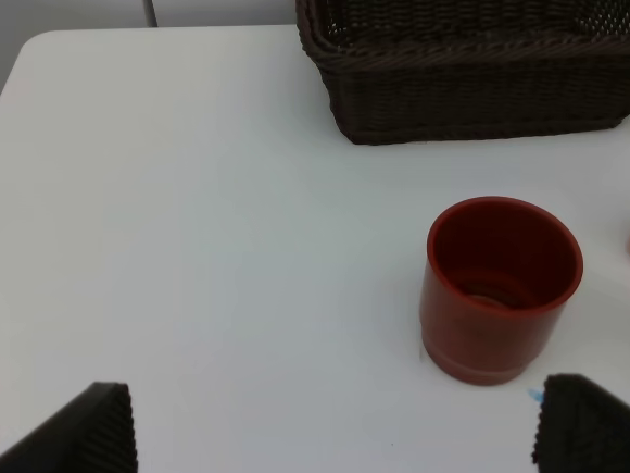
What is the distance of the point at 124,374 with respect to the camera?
1.370 feet

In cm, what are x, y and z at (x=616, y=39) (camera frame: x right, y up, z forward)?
(22.4, 14.6, 49.5)

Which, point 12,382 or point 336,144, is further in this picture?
point 336,144

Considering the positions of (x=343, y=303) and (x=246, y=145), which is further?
(x=246, y=145)

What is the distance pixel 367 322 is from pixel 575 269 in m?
0.14

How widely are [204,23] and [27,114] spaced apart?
0.736ft

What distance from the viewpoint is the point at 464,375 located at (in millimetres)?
410

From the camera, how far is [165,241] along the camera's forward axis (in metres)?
0.49

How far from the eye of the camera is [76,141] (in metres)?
0.56

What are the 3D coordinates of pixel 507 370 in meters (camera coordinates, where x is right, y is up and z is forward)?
(0.117, -0.081, 0.400)

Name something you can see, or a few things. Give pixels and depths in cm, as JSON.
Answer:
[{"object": "cup", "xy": [502, 287], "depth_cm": 44.2}]

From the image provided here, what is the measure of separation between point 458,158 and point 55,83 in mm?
367

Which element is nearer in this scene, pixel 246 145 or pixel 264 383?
pixel 264 383

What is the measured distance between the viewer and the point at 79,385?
41.8 centimetres

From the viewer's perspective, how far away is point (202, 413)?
1.319 ft

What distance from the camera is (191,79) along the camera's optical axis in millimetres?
613

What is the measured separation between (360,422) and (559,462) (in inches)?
11.75

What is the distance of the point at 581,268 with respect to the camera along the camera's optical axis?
1.197 ft
